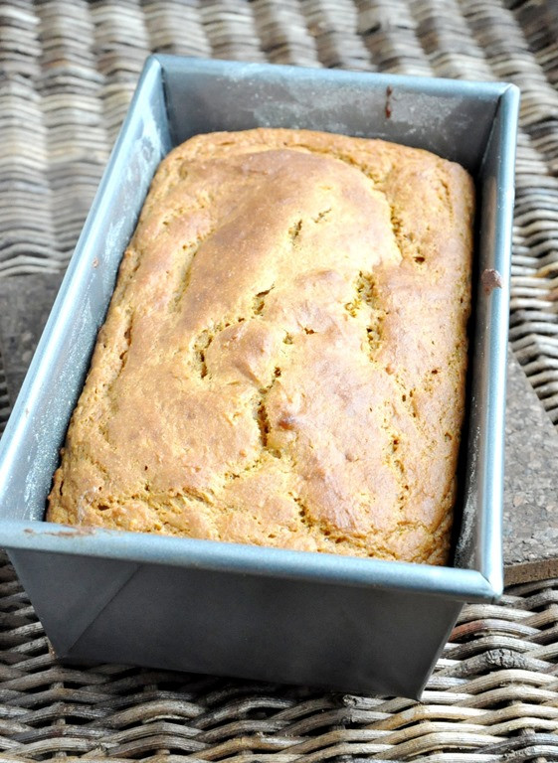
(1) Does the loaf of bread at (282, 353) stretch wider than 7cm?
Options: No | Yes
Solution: Yes
